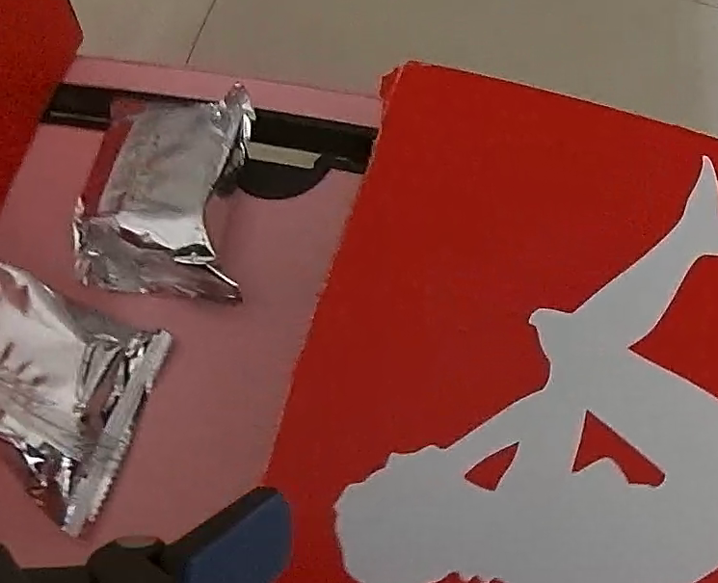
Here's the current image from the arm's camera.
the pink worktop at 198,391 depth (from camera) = 10 in
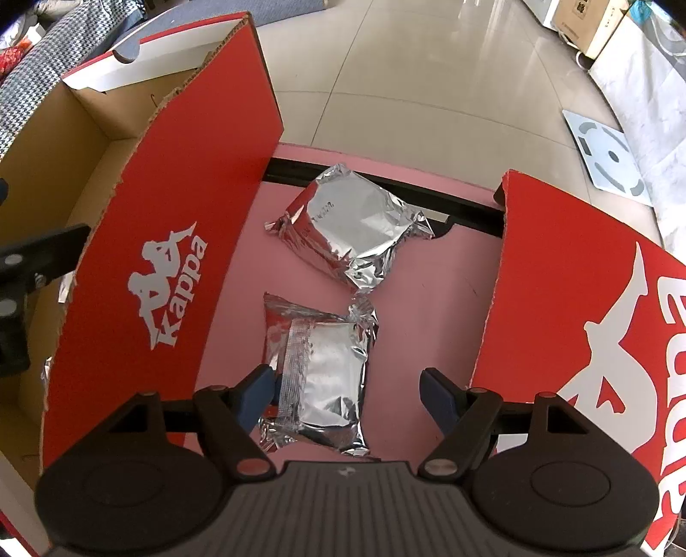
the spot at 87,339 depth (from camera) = 4 in
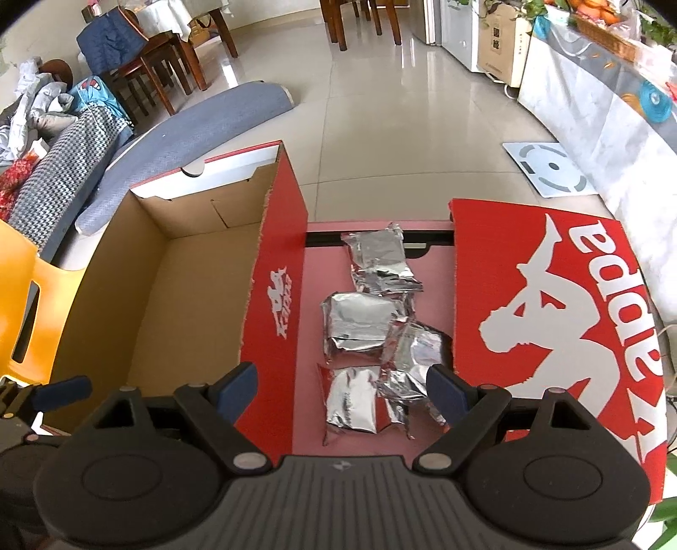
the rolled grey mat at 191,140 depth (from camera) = 39 in
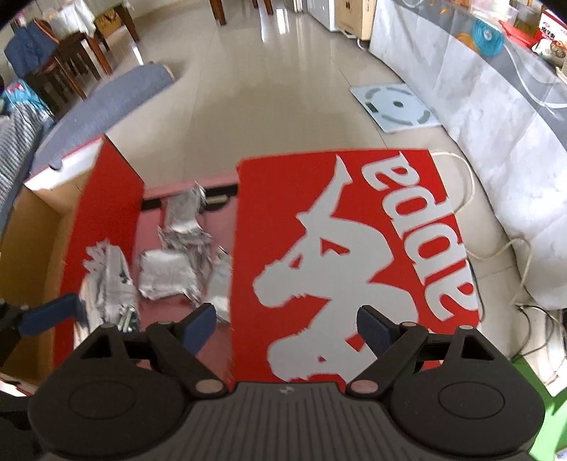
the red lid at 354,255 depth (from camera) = 10 in
